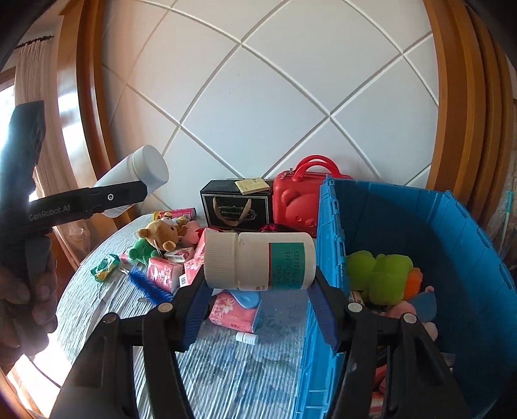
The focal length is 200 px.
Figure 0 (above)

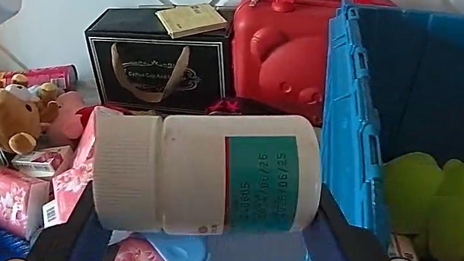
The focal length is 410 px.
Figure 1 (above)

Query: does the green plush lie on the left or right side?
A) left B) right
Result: B
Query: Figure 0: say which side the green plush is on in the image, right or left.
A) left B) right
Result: B
